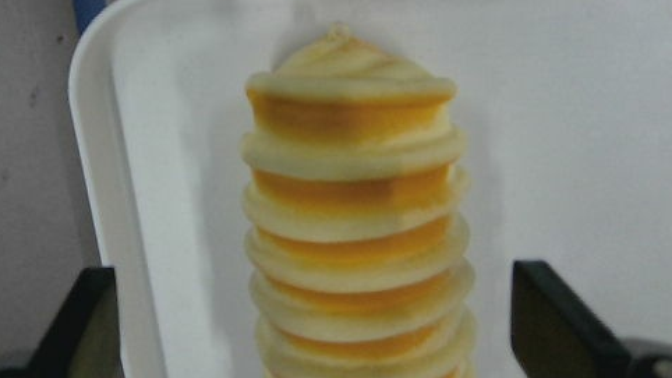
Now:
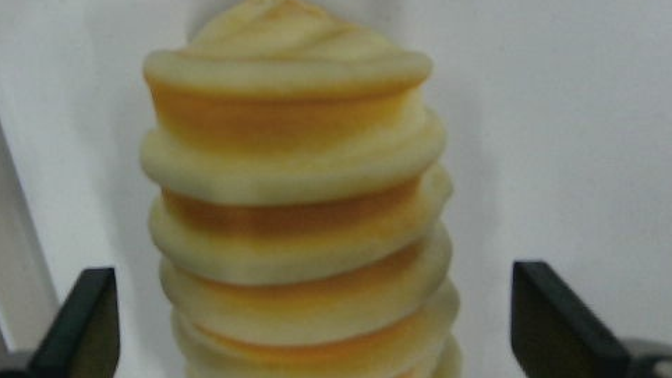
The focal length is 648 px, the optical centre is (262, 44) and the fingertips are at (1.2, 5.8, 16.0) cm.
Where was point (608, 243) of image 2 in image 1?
[591, 239]
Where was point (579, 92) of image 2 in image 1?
[564, 116]
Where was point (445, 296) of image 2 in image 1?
[465, 267]
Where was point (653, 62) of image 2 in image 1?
[619, 94]
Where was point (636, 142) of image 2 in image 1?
[609, 157]
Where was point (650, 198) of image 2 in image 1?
[622, 203]
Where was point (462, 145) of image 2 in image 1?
[476, 153]
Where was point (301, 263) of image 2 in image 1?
[362, 225]
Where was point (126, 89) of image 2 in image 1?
[220, 107]
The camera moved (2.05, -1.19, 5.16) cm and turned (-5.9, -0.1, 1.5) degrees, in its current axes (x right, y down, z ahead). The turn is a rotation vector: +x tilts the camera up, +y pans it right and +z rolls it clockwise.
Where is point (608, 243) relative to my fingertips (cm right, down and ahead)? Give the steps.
Same point in image 1: (591, 239)
Lens distortion: small
With the camera's turn undone = (591, 239) rotated by (5.9, 0.1, -1.5) degrees = (588, 160)
Disparity in y = 160 - 243 = -83 px
Pixels from centre = 160 - 44 = 116 px
Depth = (focal length * move down - pixels from centre * move ahead) / disparity = (648 * (-1.19) - 116 * 5.16) / (-83) = (-771.12 - 598.56) / (-83) = -1369.68 / (-83) = 16.5 cm
Right of the camera = (x - centre x) * depth / focal length = (608 - 262) * 16.5 / 648 = 8.8 cm
Down from the camera = (y - centre y) * depth / focal length = (243 - 44) * 16.5 / 648 = 5.1 cm
Offset = (right, down, depth) - fingertips = (8.8, 5.1, 16.5) - (1.2, 5.8, 16.0) = (7.6, -0.7, 0.5) cm
Would closing now pinch that exact spot? no
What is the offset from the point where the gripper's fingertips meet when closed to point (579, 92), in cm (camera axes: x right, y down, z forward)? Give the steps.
Same point in image 1: (564, 116)
Lens distortion: small
With the camera's turn undone = (564, 116) rotated by (5.9, 0.1, -1.5) degrees = (565, 41)
Disparity in y = 41 - 92 = -51 px
Pixels from centre = 41 - 44 = -3 px
Depth = (focal length * move down - pixels from centre * move ahead) / disparity = (648 * (-1.19) - (-3) * 5.16) / (-51) = (-771.12 - (-15.48)) / (-51) = -755.64 / (-51) = 14.8 cm
Right of the camera = (x - centre x) * depth / focal length = (579 - 262) * 14.8 / 648 = 7.2 cm
Down from the camera = (y - centre y) * depth / focal length = (92 - 44) * 14.8 / 648 = 1.1 cm
Offset = (right, down, depth) - fingertips = (7.2, 1.1, 14.8) - (1.2, 5.8, 16.0) = (6.0, -4.7, -1.2) cm
Would closing now pinch that exact spot? no
